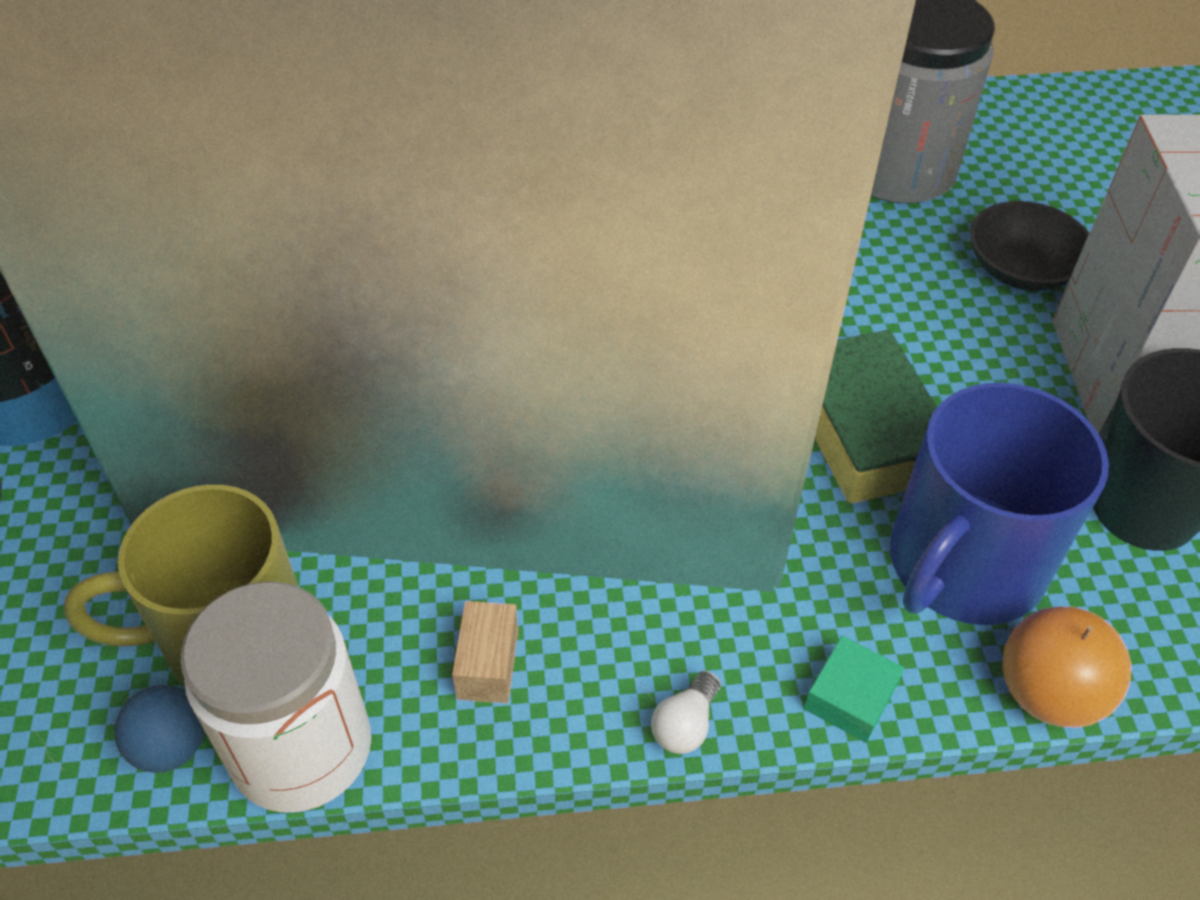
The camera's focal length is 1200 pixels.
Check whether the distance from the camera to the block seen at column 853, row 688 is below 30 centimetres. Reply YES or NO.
NO
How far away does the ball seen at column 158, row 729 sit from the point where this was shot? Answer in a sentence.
In camera coordinates, the ball seen at column 158, row 729 has a depth of 58.2 centimetres.
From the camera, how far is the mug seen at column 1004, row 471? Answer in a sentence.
The mug seen at column 1004, row 471 appears at a camera distance of 69.5 centimetres.
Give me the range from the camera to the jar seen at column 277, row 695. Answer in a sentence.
From the lens, the jar seen at column 277, row 695 is about 51.8 centimetres away.
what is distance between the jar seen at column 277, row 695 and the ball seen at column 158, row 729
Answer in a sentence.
Taking depth into account, the jar seen at column 277, row 695 and the ball seen at column 158, row 729 are 10.3 centimetres apart.
